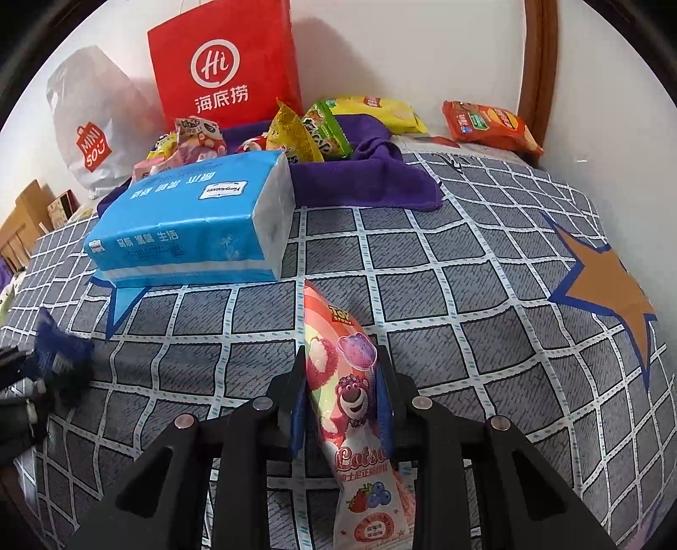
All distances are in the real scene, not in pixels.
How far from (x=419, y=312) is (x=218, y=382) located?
0.114 meters

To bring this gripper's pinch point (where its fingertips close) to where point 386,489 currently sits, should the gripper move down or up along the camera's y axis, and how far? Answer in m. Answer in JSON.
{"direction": "down", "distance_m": 0.041}

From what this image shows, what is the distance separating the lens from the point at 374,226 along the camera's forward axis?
19.1cm

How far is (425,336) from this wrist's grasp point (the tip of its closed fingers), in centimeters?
4.3

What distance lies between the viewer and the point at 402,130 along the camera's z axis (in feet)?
1.121

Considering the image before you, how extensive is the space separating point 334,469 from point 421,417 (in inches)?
1.60

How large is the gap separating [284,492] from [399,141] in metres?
0.396

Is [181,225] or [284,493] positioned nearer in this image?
[284,493]

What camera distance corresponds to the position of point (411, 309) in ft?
0.463

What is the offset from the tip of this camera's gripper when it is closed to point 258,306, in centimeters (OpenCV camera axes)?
(-5.0, -2.5, 1.6)

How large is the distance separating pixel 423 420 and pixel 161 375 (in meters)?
0.135

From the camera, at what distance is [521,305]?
0.134 metres

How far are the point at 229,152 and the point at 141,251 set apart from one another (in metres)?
0.262

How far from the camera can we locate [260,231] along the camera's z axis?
0.125 m

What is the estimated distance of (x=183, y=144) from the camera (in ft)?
0.683

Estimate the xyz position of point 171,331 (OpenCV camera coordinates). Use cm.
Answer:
(-10.6, 2.7, 13.5)

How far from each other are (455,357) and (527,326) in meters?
0.052

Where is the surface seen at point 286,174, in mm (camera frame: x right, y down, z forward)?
(-40, -80, 170)

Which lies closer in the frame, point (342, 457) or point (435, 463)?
point (435, 463)

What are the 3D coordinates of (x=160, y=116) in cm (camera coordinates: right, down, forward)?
(-33.9, -31.6, 31.3)

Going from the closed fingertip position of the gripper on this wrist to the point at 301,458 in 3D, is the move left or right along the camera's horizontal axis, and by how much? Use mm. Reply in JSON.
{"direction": "left", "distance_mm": 18}

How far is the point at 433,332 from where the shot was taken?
13.1 cm

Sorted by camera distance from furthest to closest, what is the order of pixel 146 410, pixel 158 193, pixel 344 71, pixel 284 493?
pixel 344 71 → pixel 158 193 → pixel 146 410 → pixel 284 493

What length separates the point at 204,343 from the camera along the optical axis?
0.428 ft

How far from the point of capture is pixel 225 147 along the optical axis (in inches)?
9.38

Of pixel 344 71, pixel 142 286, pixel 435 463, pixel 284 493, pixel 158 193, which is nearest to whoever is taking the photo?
pixel 435 463
